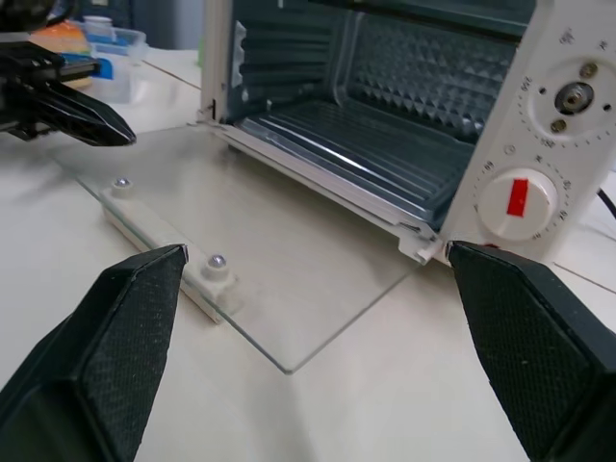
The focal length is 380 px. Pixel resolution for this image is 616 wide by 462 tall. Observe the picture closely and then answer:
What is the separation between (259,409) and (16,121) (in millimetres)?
273

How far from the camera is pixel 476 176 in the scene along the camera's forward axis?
23.3cm

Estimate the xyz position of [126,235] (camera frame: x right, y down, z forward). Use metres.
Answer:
(-0.120, 0.004, 0.259)

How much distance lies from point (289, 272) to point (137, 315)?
181 millimetres

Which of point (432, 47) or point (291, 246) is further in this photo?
point (432, 47)

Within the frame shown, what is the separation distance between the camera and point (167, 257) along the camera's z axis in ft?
0.296

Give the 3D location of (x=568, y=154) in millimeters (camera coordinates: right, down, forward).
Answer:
(139, -39, 195)

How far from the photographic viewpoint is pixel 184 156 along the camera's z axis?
37.8cm

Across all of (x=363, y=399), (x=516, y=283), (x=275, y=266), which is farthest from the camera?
(x=275, y=266)

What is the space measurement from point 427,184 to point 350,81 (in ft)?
0.743

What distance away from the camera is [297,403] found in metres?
0.175

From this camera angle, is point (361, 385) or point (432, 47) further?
point (432, 47)

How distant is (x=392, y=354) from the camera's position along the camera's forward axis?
0.670 ft

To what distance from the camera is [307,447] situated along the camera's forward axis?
0.521ft

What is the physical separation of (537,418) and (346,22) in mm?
470

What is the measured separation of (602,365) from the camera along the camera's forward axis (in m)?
0.055

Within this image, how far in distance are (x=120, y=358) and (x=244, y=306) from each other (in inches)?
6.24

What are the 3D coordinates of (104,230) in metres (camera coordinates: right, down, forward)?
(-0.138, 0.001, 0.264)

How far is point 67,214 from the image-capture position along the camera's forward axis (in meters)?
0.274

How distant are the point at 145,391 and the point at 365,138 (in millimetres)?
343

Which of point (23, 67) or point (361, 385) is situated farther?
point (23, 67)

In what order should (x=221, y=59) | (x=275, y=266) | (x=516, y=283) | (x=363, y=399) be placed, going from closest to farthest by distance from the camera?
1. (x=516, y=283)
2. (x=363, y=399)
3. (x=275, y=266)
4. (x=221, y=59)

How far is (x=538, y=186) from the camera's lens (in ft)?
0.658
